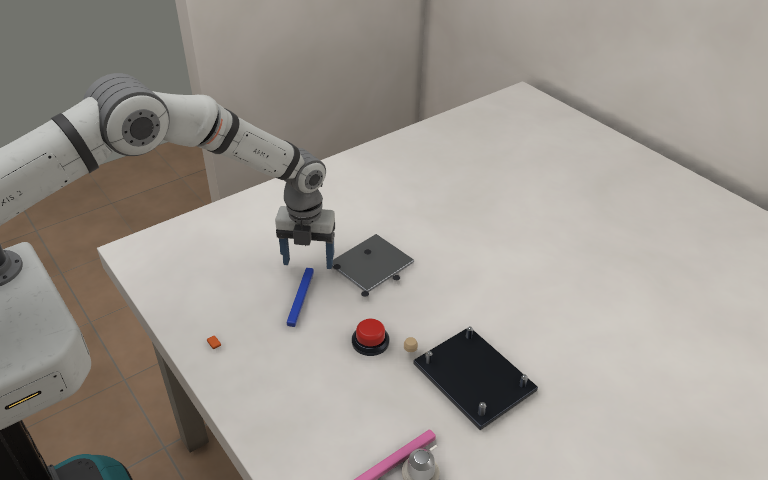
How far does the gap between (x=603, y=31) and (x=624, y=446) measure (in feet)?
3.846

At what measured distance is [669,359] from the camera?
4.245 feet

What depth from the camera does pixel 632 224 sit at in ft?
5.247

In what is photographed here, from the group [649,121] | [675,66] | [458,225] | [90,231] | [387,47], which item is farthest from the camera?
[90,231]

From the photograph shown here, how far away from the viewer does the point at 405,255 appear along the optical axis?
1.493 meters

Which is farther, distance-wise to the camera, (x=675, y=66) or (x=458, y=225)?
(x=675, y=66)

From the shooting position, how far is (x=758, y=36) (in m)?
1.547

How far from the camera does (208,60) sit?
202.0cm

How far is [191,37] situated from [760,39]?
144.5 cm

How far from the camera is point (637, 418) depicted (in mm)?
1193

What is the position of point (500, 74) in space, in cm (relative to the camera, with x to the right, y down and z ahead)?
(37.8, -53.7, 225.3)

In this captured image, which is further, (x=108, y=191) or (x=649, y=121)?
(x=108, y=191)

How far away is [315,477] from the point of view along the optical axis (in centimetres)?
109.8

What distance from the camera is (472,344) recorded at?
4.260ft

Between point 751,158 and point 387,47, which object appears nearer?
point 751,158

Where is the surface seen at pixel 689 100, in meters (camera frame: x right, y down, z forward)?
(0.768, -0.351, 1.744)

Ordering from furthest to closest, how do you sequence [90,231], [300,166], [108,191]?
[108,191] > [90,231] > [300,166]

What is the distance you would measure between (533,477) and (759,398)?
1.495ft

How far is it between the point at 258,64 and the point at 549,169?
0.956 m

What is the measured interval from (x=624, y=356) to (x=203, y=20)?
142.3cm

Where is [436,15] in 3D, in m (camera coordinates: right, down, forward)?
(0.181, -0.774, 2.394)

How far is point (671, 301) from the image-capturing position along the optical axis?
4.627 feet

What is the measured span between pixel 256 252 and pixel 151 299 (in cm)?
23.9
